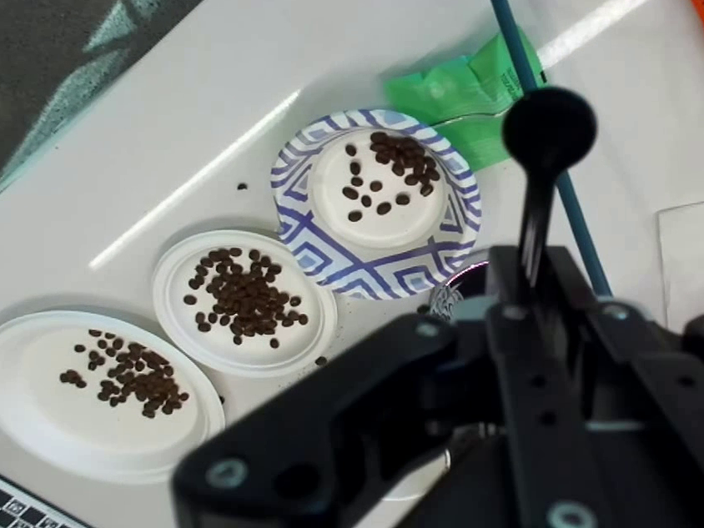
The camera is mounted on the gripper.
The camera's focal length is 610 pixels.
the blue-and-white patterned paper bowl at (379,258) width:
14.0 centimeters.
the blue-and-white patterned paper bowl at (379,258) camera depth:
47.2 centimeters.
